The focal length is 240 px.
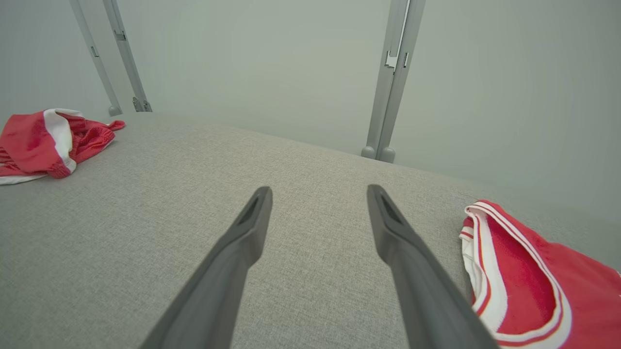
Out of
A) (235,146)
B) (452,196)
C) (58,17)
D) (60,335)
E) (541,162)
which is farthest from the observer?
(58,17)

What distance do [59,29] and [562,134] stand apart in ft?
4.682

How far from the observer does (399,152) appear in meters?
0.710

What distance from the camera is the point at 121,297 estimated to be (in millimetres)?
204

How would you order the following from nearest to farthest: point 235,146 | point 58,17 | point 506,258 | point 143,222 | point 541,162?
1. point 506,258
2. point 143,222
3. point 235,146
4. point 541,162
5. point 58,17

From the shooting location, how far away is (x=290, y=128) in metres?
0.790

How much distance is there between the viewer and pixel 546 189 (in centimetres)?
59.8

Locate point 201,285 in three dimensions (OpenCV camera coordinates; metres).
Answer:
(-0.029, 0.030, 0.063)

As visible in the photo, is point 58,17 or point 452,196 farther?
point 58,17

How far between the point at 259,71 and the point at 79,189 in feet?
1.820

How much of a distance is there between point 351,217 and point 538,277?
180 millimetres

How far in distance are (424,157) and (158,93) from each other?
3.306ft

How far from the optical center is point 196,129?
494 mm

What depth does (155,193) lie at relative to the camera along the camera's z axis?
1.016 ft

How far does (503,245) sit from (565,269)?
0.181 ft

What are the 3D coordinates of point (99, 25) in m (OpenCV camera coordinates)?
(-0.739, -0.519, 0.800)

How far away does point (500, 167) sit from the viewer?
0.618 meters

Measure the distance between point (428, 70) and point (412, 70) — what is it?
0.120ft

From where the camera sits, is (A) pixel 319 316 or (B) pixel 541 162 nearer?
(A) pixel 319 316

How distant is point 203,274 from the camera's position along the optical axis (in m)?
0.066

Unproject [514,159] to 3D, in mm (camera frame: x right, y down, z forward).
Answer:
(520, -33, 596)

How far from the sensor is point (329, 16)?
0.585 metres
